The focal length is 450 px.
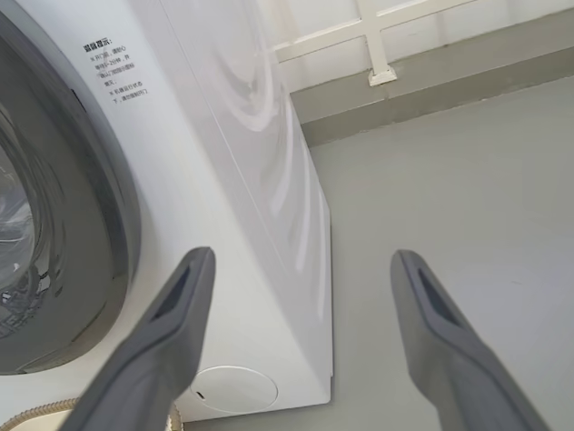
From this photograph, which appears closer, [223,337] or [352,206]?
[223,337]

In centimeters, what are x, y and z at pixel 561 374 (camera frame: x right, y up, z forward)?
(29.4, -16.9, 48.0)

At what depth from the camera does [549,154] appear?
76.1 cm

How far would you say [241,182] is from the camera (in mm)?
402

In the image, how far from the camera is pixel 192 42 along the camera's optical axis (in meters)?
0.360

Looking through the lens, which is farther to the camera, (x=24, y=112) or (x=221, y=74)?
(x=221, y=74)

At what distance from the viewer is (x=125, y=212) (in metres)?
0.346

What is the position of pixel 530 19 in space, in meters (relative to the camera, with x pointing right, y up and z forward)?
(0.586, 0.469, 1.028)

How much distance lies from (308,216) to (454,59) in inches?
24.94

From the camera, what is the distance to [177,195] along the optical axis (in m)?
0.365

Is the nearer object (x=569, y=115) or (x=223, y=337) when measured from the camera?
(x=223, y=337)

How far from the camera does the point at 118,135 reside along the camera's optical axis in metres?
0.337

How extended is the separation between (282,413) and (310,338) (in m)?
0.121

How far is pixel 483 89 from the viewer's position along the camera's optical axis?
37.31 inches

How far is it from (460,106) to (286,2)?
18.26 inches

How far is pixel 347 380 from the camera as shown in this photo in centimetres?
57.1

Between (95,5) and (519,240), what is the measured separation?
0.611 metres

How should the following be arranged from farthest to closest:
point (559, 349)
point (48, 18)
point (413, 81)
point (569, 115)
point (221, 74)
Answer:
point (413, 81)
point (569, 115)
point (559, 349)
point (221, 74)
point (48, 18)

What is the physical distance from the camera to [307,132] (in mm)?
1009

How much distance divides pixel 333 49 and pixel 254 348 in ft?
2.642

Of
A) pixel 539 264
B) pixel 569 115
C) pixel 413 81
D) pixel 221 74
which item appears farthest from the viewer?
pixel 413 81

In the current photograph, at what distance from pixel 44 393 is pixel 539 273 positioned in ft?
2.130

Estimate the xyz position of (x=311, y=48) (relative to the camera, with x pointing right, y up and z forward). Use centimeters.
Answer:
(5.9, 38.1, 99.5)
